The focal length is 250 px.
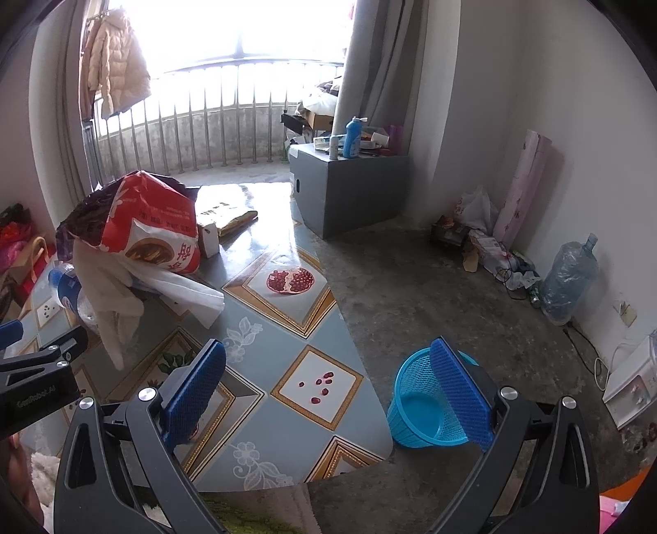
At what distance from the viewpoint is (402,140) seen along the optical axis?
1.266 m

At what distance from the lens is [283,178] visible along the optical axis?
1.881 meters

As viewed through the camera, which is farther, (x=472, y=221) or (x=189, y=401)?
(x=472, y=221)

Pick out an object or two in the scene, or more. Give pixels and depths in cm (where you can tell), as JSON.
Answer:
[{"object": "snack bag", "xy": [151, 222], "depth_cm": 21.4}, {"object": "small white box", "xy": [207, 238], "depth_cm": 33.2}, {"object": "brown wrapper", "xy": [233, 217], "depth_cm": 41.2}, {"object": "grey cabinet", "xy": [349, 189], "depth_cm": 114.2}, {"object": "blue trash basket", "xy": [423, 410]}, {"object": "tissue", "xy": [122, 296], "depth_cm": 19.2}]

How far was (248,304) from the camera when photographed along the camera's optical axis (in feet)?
0.953

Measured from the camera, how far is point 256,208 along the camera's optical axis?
474 mm

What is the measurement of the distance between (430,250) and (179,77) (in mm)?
2401

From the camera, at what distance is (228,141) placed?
1.996m

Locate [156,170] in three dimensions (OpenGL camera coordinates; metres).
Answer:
(-1.624, 0.971, -1.895)

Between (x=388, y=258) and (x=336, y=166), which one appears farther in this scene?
(x=388, y=258)

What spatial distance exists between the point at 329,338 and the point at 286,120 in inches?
73.66

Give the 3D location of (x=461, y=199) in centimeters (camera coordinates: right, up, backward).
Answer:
(80.9, 43.2, -130.6)

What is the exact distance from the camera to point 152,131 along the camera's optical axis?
64.41 inches

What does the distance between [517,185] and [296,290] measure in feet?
4.581

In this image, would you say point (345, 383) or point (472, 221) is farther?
point (472, 221)

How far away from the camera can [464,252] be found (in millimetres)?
1200

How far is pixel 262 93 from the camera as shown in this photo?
1.797 m

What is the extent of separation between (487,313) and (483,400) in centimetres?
109.0
